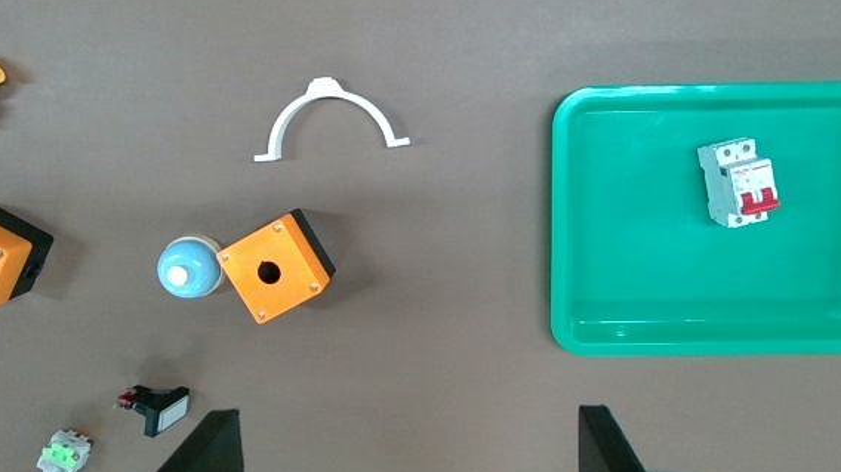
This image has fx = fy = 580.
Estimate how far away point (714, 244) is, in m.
0.57
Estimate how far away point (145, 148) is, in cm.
57.2
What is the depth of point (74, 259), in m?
0.60
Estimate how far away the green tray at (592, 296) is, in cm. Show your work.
Real size: about 26.3 cm
Opposite edges: (732, 83), (732, 354)
Size in the image = 354 - 83 = 271 px
Distance from the camera = focal length * real size / size in the image = 580 * 26.3 / 271 = 56.3 cm
